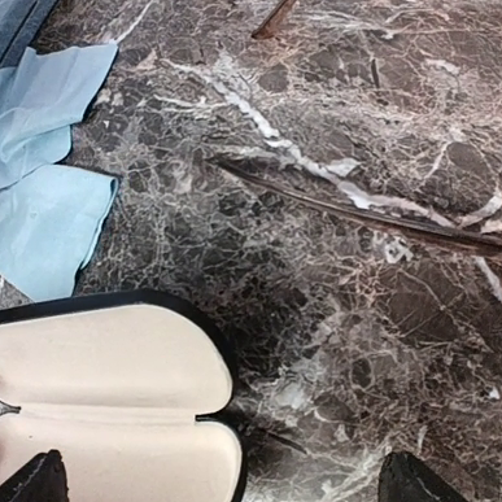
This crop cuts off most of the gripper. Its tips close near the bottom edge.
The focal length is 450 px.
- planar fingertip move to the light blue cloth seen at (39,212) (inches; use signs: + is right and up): [-4, +0]
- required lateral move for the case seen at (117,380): left
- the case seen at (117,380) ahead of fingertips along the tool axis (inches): 3
